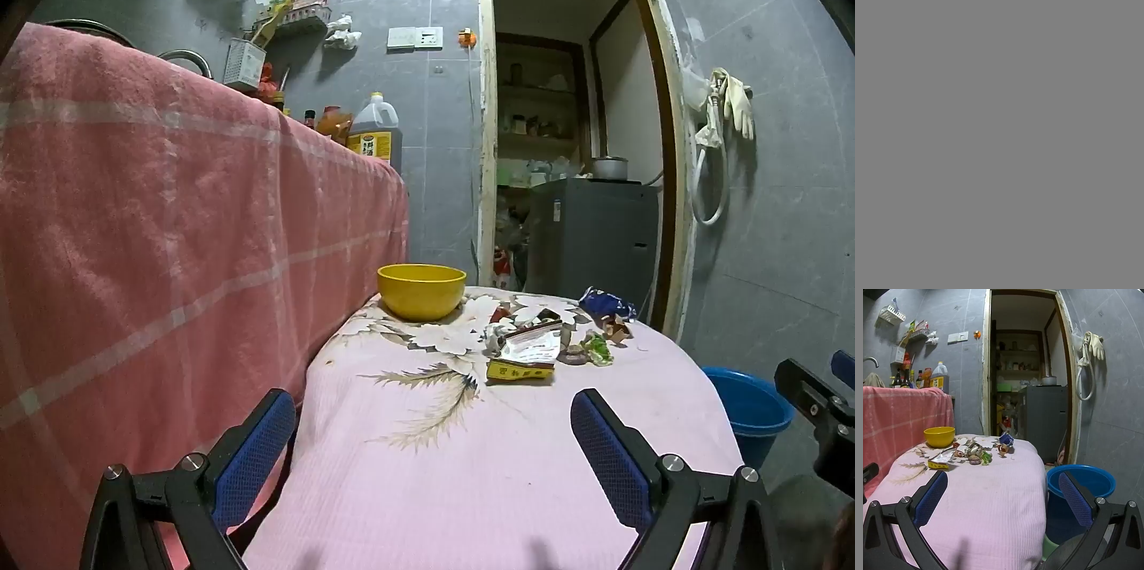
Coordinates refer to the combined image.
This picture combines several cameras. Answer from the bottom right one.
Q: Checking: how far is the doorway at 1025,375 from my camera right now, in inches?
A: 84 inches
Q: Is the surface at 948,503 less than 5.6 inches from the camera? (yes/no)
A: no
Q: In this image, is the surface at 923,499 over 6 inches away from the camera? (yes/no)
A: no
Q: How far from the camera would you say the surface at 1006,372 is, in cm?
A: 211 centimetres
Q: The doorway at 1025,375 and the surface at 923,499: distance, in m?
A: 2.33 metres
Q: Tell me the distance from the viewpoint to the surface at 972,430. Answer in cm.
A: 97 centimetres
